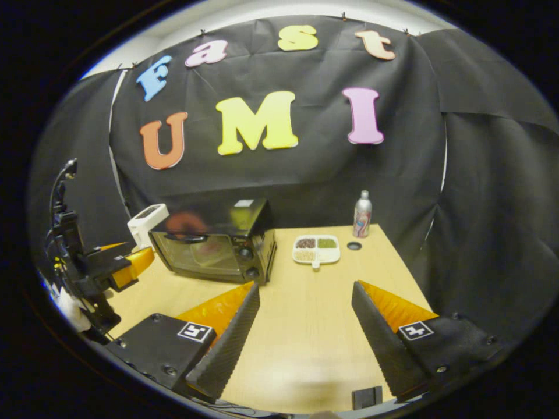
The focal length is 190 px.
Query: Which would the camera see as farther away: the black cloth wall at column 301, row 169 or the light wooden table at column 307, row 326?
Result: black cloth wall
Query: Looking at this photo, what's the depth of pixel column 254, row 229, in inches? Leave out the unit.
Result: 17.4
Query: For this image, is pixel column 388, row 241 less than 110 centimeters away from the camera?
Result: Yes.
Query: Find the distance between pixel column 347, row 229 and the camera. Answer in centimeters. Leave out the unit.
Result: 70.5
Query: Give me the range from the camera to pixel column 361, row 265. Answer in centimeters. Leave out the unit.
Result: 49.8
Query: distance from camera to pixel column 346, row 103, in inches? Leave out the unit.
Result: 23.9
